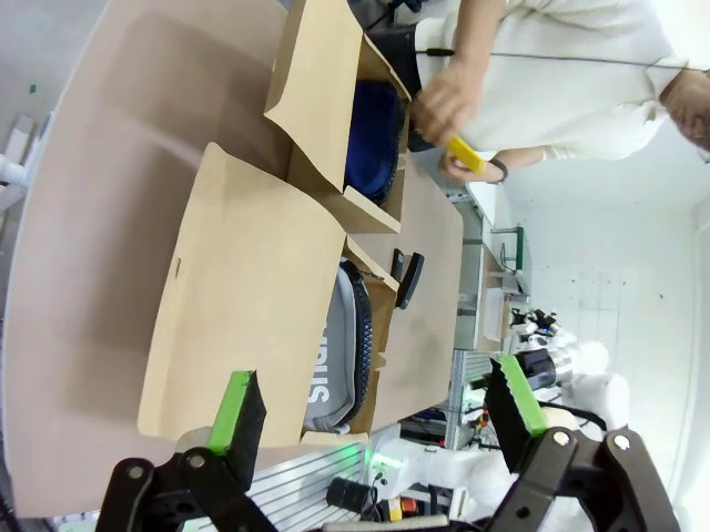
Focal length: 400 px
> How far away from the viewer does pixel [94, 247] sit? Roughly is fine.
28 centimetres, roughly.
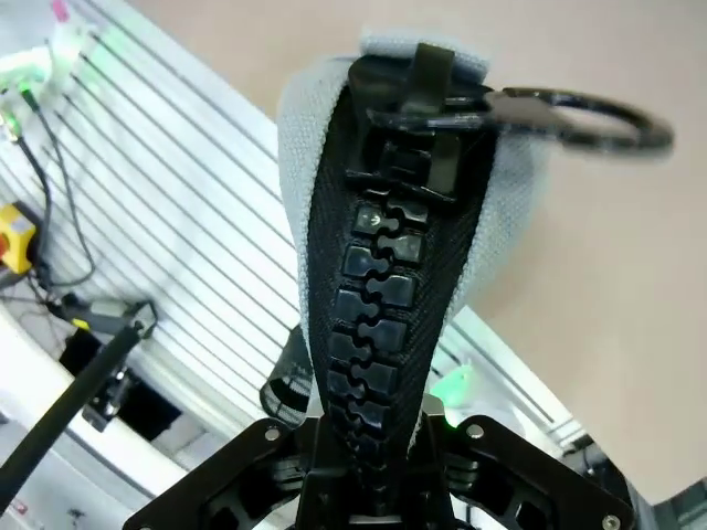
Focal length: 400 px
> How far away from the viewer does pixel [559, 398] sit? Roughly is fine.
28 centimetres, roughly.
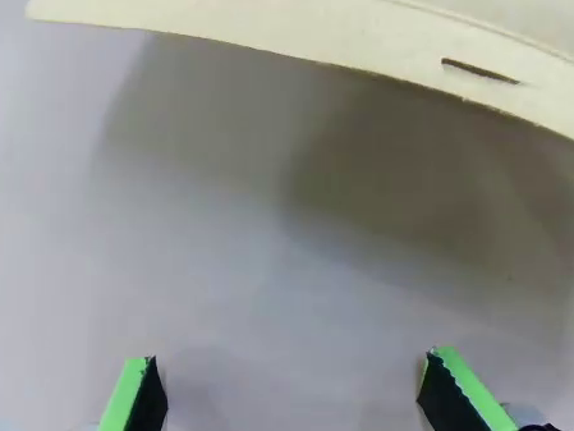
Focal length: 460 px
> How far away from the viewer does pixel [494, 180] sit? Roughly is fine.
16 centimetres, roughly.
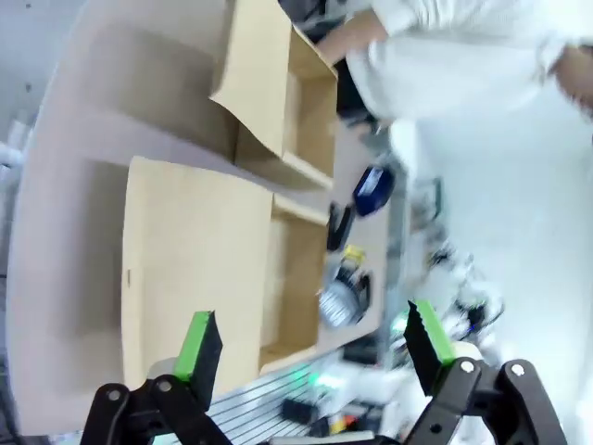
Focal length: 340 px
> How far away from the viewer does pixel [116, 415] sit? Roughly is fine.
8 centimetres, roughly.
